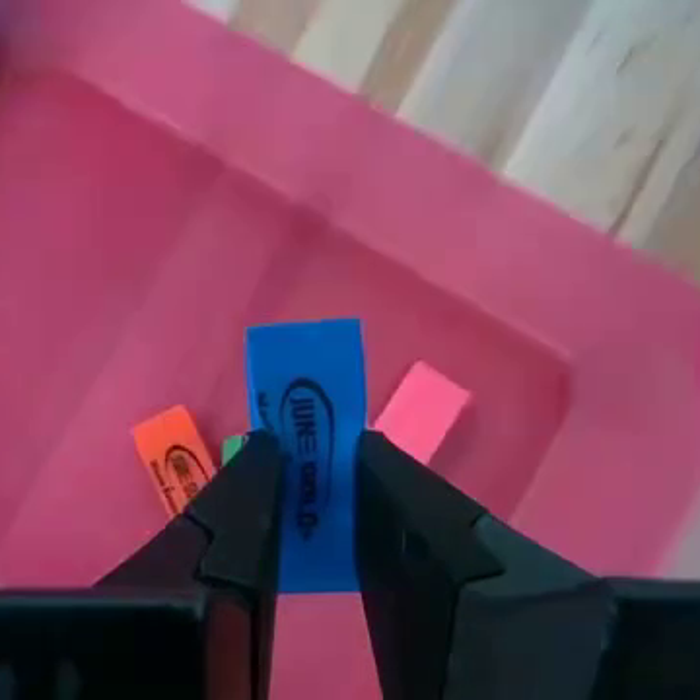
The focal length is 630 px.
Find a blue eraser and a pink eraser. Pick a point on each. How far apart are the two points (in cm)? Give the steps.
Blue eraser: at (304, 448), depth ≈ 9.9 cm
Pink eraser: at (419, 407), depth ≈ 20.9 cm
Gap in the image plane ≈ 4.5 cm
Depth gap = 20.9 − 9.9 = 11.0 cm
Total distance = √(gap in the image plane² + depth gap²) = √(4.5² + 11.0²) = 11.9 cm
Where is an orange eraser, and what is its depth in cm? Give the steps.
Position in the image: (166, 452)
Edges: (150, 472), (205, 442)
Apparent size = √((205 − 150)² + (472 − 442)²) = 63 px
Physical size ≈ 2.1 cm
Depth = focal length × physical size / apparent size = 630 × 2.1 / 63 = 21.0 cm
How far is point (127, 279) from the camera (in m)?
0.23
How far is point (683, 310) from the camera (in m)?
0.16
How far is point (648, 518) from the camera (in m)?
0.21
